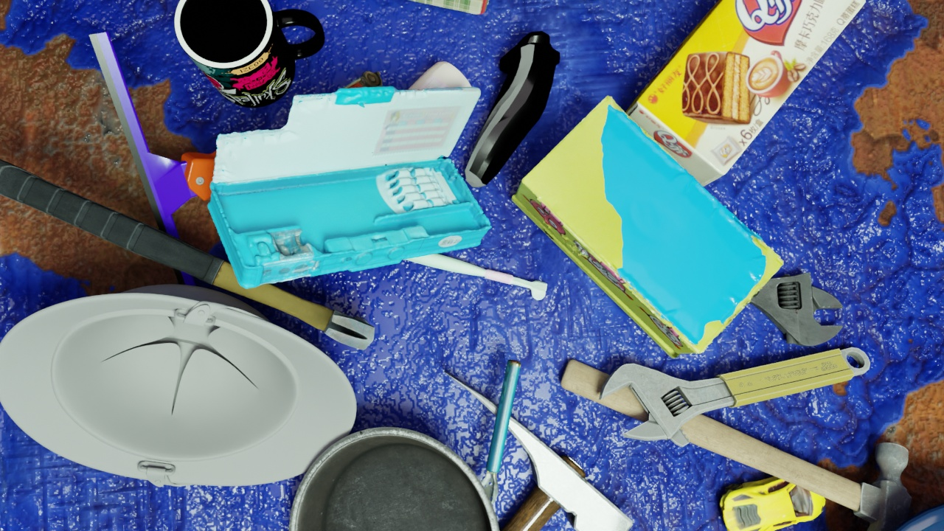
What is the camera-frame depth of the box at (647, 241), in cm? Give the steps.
Edge pixels: (558, 142), (734, 317)
True span across the view ≈ 22.9 cm
Apparent span = sqrt((734 - 558)^2 + (317 - 142)^2) = 248 px
Focal length ≈ 680 px
Depth = focal length * true span / apparent span = 680 * 22.9 / 248 = 62.8 cm
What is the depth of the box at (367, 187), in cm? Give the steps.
Edge pixels: (208, 210), (458, 172)
True span across the view ≈ 20.5 cm
Apparent span = sqrt((458 - 208)^2 + (210 - 172)^2) = 253 px
Depth = focal length * true span / apparent span = 680 * 20.5 / 253 = 55.1 cm
